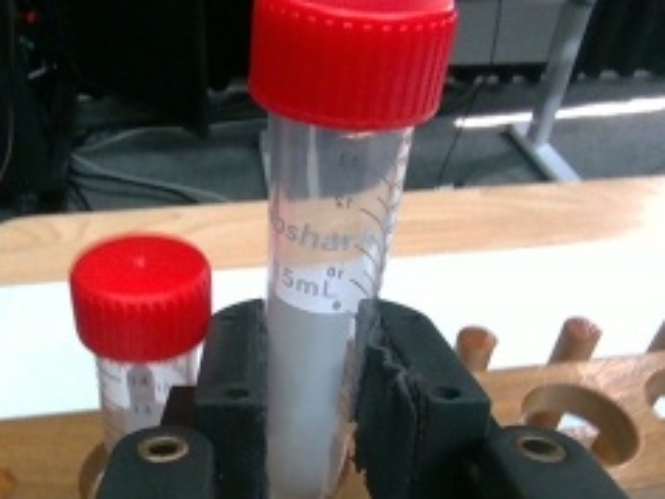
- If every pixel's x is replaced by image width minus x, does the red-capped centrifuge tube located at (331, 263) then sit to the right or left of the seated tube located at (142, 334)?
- Left
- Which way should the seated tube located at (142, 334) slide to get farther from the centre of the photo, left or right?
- Left
